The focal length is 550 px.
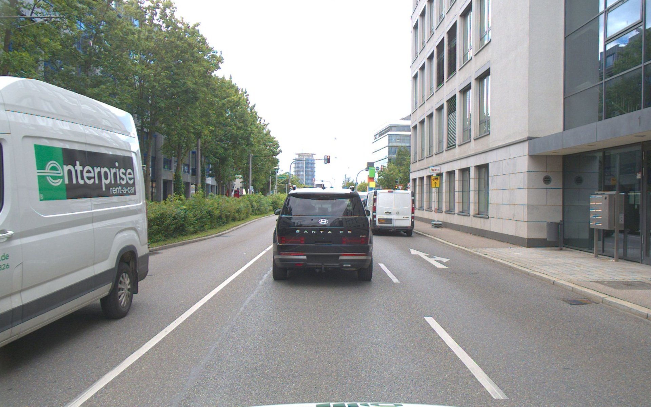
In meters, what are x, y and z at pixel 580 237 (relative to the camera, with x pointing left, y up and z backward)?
(-7.87, -1.11, -17.27)

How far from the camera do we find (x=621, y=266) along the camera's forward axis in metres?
12.4

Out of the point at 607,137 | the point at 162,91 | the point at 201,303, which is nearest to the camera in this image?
the point at 201,303

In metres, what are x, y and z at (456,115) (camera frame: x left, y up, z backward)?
(-6.10, 3.90, -26.58)

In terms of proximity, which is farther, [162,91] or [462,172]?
[162,91]

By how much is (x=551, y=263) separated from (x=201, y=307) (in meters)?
8.73

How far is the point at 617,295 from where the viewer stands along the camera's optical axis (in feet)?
28.1

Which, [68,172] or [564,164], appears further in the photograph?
[564,164]

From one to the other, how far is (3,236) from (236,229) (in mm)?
24461

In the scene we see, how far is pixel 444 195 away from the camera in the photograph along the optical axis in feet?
95.5

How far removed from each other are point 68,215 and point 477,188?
1978 cm

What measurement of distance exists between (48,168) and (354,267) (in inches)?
207

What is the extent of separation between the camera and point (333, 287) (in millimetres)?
9626

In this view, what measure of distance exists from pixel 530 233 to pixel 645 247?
4.21m

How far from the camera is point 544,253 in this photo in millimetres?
15232

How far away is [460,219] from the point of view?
25607 millimetres

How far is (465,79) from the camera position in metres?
25.0

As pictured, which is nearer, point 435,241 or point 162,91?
point 435,241

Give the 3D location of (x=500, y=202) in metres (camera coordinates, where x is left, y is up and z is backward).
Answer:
(-6.19, -0.10, -19.96)

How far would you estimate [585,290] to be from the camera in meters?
9.33

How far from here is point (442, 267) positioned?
1275cm

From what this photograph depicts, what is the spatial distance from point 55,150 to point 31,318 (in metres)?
1.61

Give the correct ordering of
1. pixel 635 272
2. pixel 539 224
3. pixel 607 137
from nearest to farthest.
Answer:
pixel 635 272, pixel 607 137, pixel 539 224
